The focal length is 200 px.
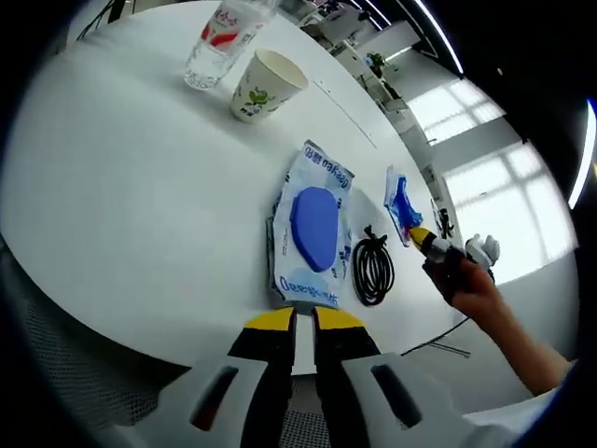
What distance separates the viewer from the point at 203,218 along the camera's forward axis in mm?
153

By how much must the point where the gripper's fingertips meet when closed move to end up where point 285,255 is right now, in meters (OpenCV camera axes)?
(-0.016, -0.018, 0.066)

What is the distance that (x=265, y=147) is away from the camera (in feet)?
0.747

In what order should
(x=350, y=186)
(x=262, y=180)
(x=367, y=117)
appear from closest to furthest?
(x=262, y=180), (x=350, y=186), (x=367, y=117)

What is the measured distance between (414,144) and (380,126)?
3.848ft

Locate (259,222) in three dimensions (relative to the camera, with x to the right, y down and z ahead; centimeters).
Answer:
(-4.5, 0.0, 19.3)

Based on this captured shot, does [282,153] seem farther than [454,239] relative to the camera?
No

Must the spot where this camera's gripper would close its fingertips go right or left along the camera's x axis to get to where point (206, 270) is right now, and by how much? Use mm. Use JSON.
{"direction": "left", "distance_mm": 77}

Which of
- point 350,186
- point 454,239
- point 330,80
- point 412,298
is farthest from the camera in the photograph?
point 454,239

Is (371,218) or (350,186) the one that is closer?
(350,186)

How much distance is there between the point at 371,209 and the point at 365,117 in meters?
0.428

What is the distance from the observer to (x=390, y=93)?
2707 millimetres

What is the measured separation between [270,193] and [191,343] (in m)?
0.170

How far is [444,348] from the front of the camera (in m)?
0.602

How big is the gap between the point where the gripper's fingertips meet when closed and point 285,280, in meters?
0.052

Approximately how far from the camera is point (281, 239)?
0.190 meters

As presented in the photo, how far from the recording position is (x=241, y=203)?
7.26 inches

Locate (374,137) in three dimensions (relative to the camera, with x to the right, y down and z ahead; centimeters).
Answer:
(23.8, -28.8, 59.8)

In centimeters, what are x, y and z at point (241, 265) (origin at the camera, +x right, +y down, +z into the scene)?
(-5.7, 3.8, 16.6)

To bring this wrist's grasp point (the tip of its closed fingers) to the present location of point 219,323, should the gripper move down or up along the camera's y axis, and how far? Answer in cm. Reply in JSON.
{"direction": "down", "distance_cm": 3.2}

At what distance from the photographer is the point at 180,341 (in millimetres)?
108

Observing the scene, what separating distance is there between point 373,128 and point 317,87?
1.036ft

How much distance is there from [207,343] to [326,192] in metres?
0.227

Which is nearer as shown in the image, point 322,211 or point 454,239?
point 322,211

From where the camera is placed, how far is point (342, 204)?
0.295 metres

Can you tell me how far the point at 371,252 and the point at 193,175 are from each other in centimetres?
28.1

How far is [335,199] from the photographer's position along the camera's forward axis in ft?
0.915
